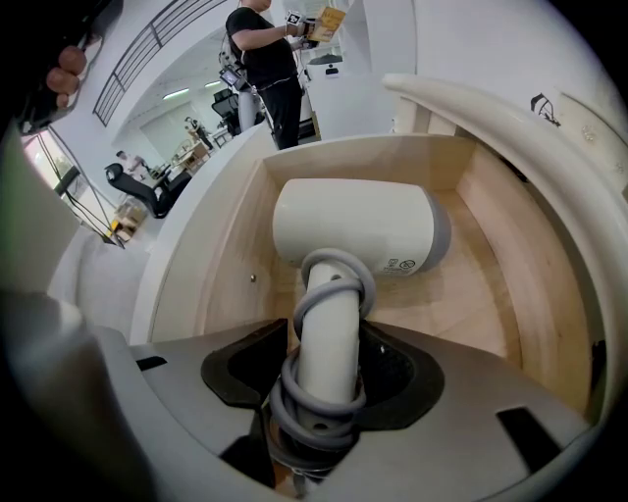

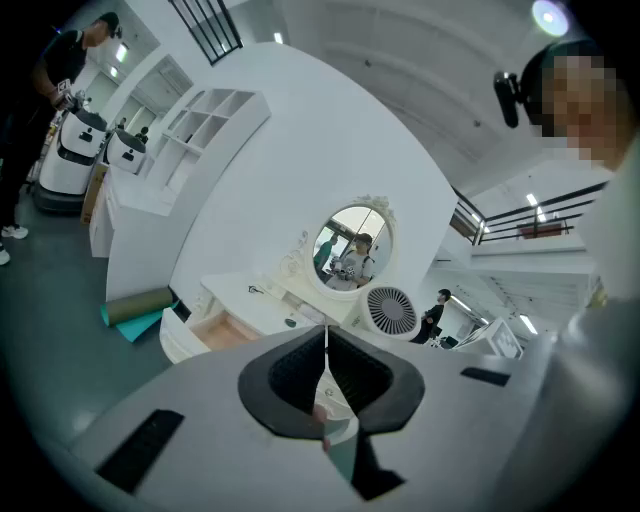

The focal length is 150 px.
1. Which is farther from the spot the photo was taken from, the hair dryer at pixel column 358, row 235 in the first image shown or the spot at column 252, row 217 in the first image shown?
The spot at column 252, row 217 in the first image shown.
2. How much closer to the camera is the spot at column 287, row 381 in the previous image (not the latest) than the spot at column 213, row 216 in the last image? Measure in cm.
95.1cm.
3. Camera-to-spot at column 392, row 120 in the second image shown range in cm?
92.2cm.
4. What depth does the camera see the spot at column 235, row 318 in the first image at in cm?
8.4cm.
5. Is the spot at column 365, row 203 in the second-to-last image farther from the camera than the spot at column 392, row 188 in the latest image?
No.
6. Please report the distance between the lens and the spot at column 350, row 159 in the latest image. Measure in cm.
93.5cm.
